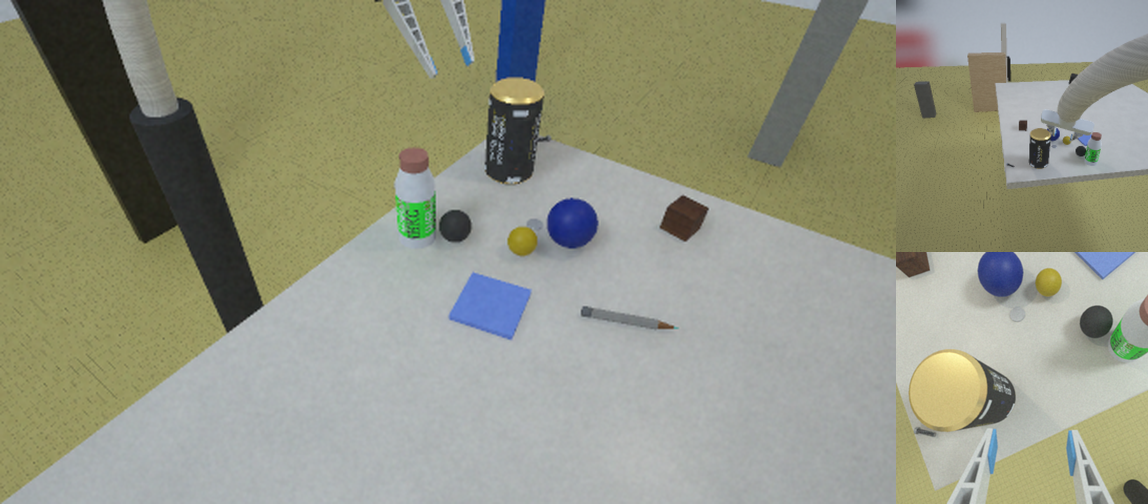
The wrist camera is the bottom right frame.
How far does the camera sit from the block at pixel (911, 262)? In meters, please. Return JSON.
Answer:
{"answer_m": 0.321}
Which of the ball at pixel (1096, 321) and the bottle at pixel (1147, 323) is the camera farther from? Return JSON.
Answer:
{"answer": "ball"}
So how far away from us is the can at pixel (959, 392) in this picture? In meters, please. Return JSON.
Answer:
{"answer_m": 0.181}
How much further away from here is the point at (896, 432) than the coin at pixel (1017, 314)? In meters, please. Return JSON.
Answer:
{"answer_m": 0.966}
Depth reading at the bolt at pixel (923, 432)? In meters, please. Return JSON.
Answer:
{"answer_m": 0.304}
